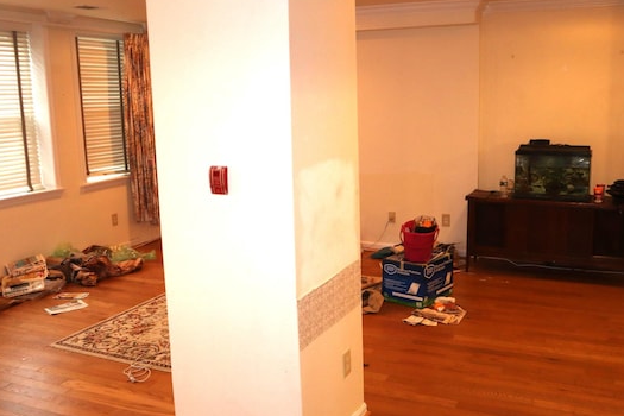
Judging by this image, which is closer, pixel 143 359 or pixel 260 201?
pixel 260 201

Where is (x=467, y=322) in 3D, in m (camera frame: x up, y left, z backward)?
(-0.78, -1.06, -4.24)

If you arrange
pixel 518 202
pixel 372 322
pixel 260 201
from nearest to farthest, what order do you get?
1. pixel 260 201
2. pixel 372 322
3. pixel 518 202

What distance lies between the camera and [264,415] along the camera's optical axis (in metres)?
2.57

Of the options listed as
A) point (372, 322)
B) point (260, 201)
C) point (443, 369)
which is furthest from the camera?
point (372, 322)

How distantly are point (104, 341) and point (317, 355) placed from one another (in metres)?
2.06

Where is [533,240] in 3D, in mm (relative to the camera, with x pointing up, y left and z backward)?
(-273, -1849, -5173)

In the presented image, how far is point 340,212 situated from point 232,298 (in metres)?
0.59

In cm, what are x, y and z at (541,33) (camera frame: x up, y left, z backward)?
(151, -199, -533)

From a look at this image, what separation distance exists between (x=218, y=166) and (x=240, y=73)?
1.25ft

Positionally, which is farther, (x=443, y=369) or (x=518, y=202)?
(x=518, y=202)

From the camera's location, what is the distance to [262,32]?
2.27 meters

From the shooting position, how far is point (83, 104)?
5997 millimetres

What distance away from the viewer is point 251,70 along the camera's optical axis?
233cm

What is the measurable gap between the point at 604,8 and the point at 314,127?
12.6 feet

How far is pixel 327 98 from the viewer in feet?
8.24

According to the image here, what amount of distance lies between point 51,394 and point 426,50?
164 inches

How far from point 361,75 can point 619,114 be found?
232cm

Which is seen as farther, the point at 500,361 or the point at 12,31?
the point at 12,31

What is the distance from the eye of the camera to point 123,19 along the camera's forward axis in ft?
19.5

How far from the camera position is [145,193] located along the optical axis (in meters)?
6.46

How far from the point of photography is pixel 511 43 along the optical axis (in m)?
5.46

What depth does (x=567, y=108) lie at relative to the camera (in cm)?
534
